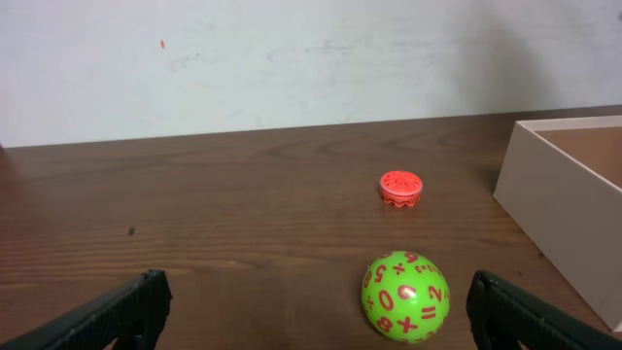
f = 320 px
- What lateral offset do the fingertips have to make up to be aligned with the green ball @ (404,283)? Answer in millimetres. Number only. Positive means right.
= +63
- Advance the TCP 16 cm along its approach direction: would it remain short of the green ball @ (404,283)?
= Nope
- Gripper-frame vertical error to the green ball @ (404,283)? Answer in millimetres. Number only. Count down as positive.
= +90
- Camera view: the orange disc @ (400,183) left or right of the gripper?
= right
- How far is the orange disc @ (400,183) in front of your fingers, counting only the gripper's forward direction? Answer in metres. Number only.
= 0.277
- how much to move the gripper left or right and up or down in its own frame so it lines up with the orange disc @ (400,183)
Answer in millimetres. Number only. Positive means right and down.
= +108, +108
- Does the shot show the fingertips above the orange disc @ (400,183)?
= Nope
